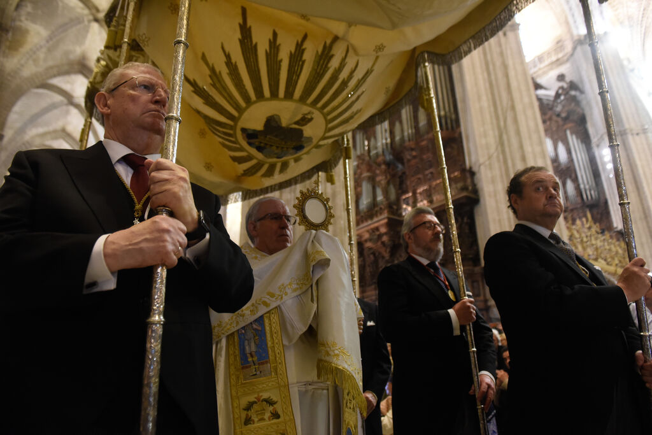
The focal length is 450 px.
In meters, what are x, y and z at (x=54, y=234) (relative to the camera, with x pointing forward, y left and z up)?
(0.94, 0.57, -0.04)

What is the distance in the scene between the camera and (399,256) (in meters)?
11.1

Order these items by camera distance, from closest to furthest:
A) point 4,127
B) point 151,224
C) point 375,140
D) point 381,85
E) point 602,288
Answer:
point 151,224
point 602,288
point 381,85
point 4,127
point 375,140

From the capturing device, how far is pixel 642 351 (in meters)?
1.75

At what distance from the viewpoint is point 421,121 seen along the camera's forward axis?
40.5 ft

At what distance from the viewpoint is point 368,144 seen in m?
12.6

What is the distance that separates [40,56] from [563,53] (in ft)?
41.8

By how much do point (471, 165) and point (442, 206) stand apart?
1326mm

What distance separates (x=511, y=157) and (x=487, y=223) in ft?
4.61

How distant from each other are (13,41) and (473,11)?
18.9 feet

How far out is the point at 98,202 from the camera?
3.60 feet

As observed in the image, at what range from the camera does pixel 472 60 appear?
9477 millimetres

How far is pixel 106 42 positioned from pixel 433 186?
8.89 m

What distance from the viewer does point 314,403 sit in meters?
2.01

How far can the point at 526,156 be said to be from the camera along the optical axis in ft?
26.5

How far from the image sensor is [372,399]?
253 cm

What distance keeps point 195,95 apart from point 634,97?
10628mm

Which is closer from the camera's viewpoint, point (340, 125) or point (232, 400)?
point (232, 400)

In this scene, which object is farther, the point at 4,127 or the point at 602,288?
the point at 4,127

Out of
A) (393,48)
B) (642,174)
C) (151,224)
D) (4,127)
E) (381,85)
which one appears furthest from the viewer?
(642,174)

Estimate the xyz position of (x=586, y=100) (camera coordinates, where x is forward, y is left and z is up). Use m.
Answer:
(11.88, -6.89, 3.08)

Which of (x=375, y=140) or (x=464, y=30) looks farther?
(x=375, y=140)

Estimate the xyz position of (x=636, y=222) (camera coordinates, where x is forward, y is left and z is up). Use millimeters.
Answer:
(8758, -6060, -99)
